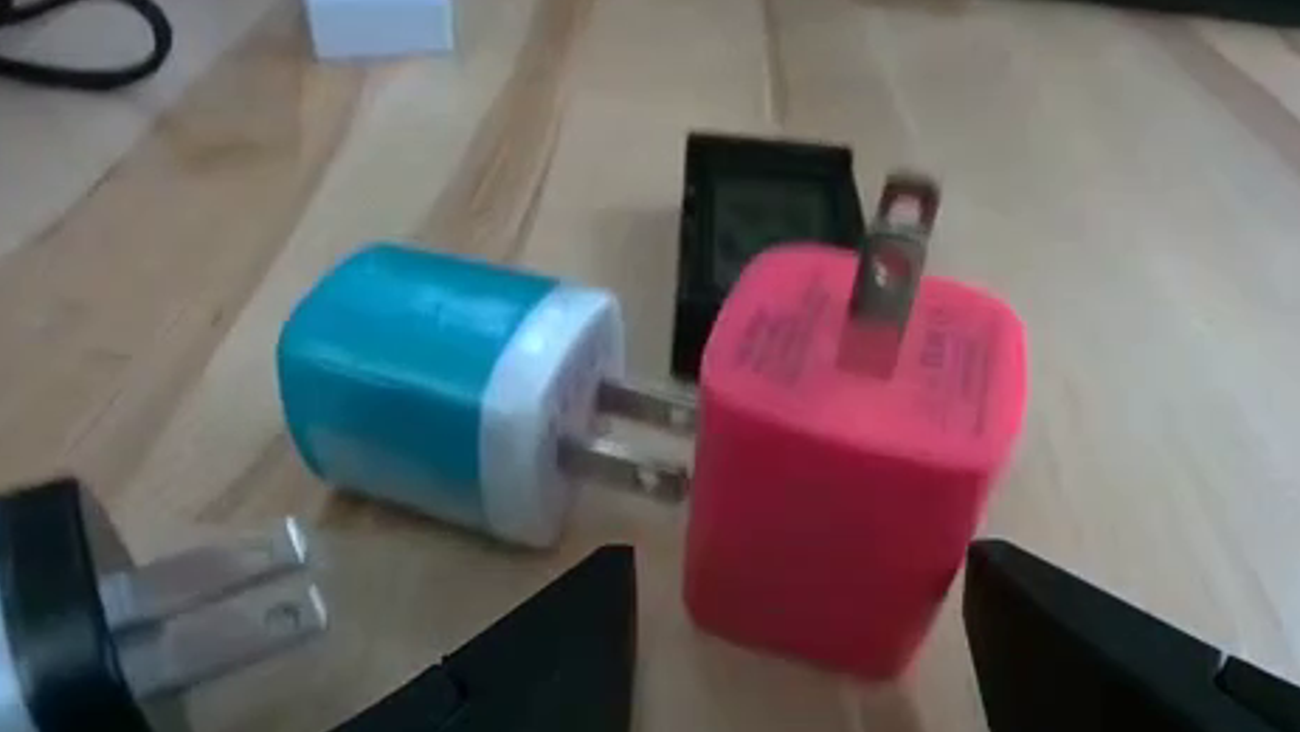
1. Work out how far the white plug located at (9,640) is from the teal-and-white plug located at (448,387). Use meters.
0.047 m.
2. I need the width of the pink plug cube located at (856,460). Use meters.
0.030 m.
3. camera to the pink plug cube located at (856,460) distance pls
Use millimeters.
89 mm.
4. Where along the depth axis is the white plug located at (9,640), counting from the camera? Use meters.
0.072 m.
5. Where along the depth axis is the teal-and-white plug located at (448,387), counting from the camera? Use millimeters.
105 mm.
